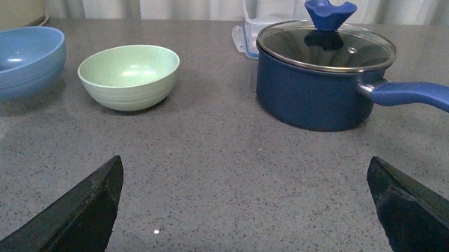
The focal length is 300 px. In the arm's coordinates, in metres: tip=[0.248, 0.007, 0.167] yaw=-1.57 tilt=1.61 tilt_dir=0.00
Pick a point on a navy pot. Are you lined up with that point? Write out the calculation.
Navy pot: pixel (316, 90)
Spot straight below the gripper: below the picture
Error right in the picture ≈ 0.102 m
Error up in the picture ≈ 0.220 m
Picture right, in the arm's axes = (cos(yaw), sin(yaw)) = (cos(-1.57), sin(-1.57)) = (0.001, -1.000)
Picture up, in the arm's axes = (-sin(yaw), cos(yaw)) = (1.000, 0.001)
Move = error right · picture right + error up · picture up = 0.102 · (0.001, -1.000) + 0.220 · (1.000, 0.001) = (0.220, -0.102) m
Goal = tip + move = (0.248, 0.007) + (0.220, -0.102) = (0.468, -0.095) m
Distance to move = √(0.220² + (-0.102)²) = 0.242 m
Lined up (within 0.02 m)? 0.242 ≥ 0.02, so no
